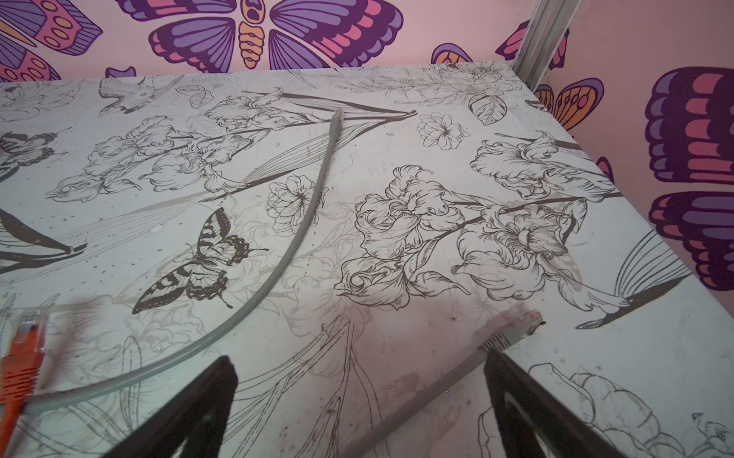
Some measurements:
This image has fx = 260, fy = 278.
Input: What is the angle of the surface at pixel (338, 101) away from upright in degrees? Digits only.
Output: 90
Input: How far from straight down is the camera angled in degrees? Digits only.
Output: 36
